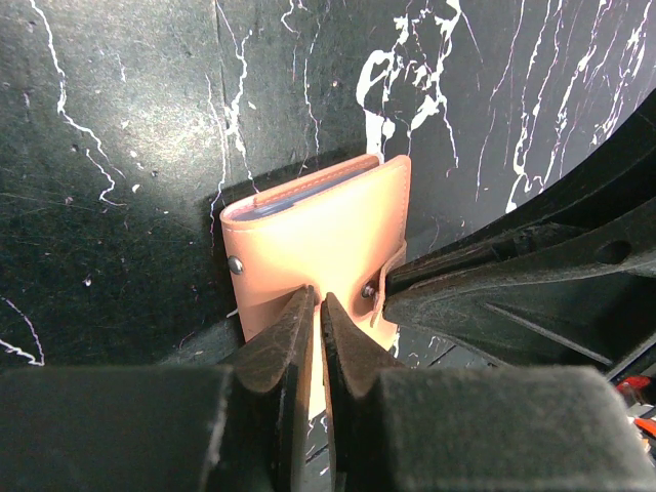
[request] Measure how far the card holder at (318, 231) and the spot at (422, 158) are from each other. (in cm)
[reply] Around 7.9 cm.
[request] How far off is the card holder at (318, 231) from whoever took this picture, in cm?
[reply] Around 13.6 cm.
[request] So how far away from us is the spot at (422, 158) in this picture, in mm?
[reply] Around 187 mm.
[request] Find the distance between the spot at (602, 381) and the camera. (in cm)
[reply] Around 3.4 cm.
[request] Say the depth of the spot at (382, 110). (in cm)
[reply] Around 15.7 cm.
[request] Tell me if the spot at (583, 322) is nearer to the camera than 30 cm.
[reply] Yep.
